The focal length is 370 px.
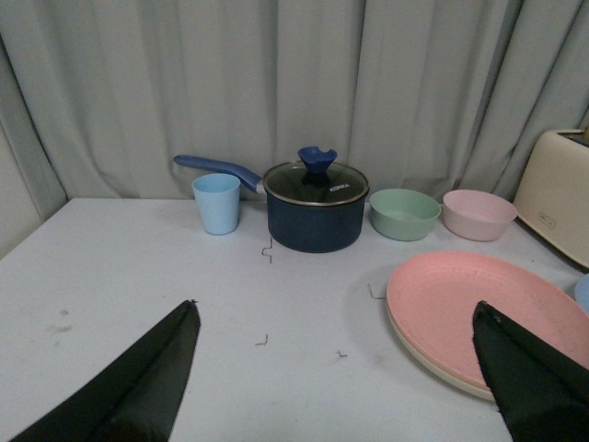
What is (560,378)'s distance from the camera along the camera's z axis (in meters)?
0.071

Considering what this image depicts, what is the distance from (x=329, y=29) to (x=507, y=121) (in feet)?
1.105

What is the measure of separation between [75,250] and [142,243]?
0.100m

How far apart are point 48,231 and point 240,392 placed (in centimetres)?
47.5

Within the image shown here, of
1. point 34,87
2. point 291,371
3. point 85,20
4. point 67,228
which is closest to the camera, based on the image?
point 291,371

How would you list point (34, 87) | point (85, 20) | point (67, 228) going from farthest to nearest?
point (67, 228)
point (34, 87)
point (85, 20)

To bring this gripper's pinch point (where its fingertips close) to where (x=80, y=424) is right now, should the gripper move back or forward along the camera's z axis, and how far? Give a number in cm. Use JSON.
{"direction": "back", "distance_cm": 4.2}

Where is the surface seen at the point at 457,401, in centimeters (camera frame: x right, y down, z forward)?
(15.9, 17.0, 35.3)

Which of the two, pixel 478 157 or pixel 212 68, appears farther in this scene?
pixel 478 157

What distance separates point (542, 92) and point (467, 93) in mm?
130

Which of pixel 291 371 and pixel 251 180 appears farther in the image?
pixel 251 180

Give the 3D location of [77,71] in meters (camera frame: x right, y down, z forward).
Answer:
(-0.336, -0.240, 0.564)

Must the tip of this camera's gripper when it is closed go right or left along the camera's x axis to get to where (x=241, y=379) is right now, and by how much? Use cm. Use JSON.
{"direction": "left", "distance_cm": 6.3}

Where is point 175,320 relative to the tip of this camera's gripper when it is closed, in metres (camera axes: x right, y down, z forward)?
(-0.037, 0.001, -0.014)

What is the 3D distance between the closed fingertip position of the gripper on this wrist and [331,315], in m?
0.368

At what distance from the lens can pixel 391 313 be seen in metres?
0.415

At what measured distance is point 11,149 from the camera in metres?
0.571

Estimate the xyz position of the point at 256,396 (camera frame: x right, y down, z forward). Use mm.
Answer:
(-38, 167, 360)

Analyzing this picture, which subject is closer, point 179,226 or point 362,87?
point 362,87

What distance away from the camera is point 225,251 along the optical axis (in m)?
0.577

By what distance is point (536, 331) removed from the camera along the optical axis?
16.64 inches

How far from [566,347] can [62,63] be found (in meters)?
0.767

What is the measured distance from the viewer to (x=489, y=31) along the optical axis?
1.726 feet

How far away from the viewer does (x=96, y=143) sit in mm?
633

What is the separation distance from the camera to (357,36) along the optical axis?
534mm

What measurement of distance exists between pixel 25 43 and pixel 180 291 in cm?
42.9

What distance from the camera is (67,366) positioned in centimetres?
38.8
